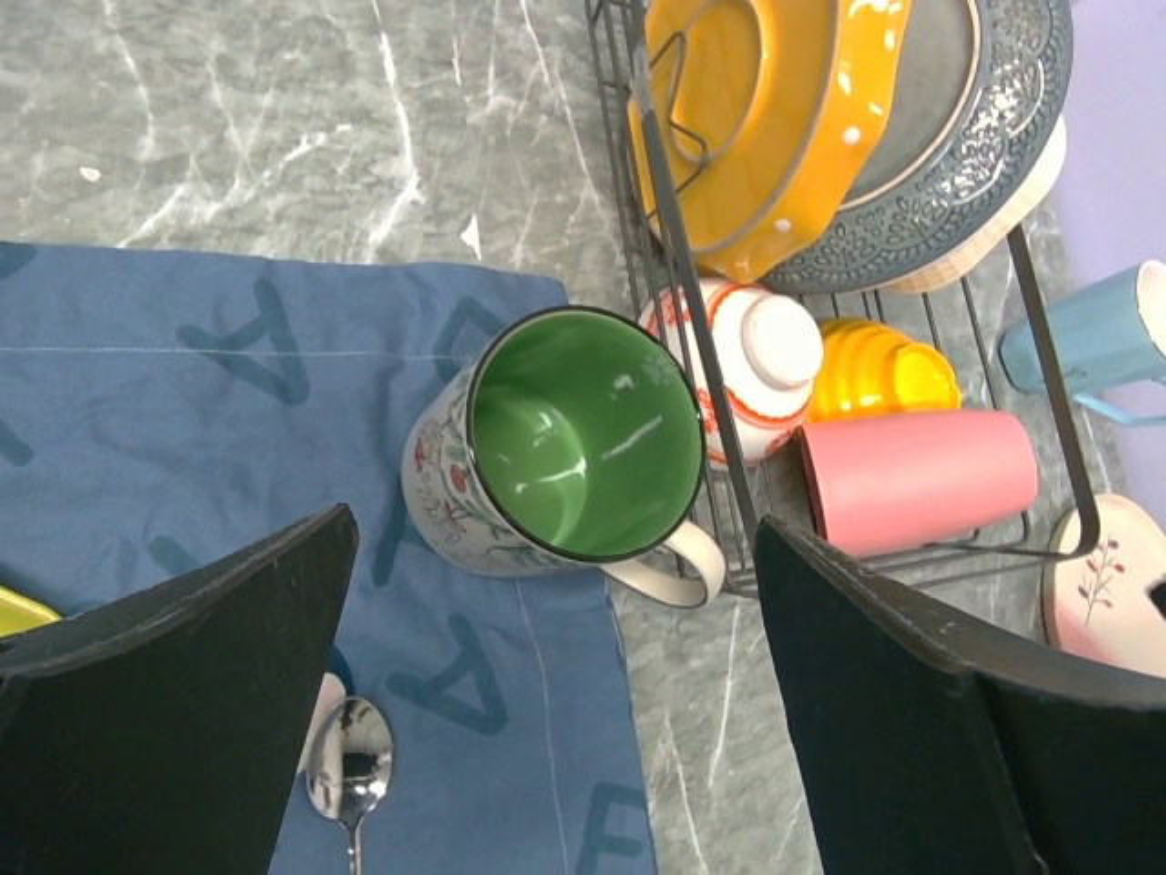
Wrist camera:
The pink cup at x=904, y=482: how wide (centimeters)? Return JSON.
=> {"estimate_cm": 6.8}
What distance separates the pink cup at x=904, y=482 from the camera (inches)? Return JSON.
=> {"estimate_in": 13.9}
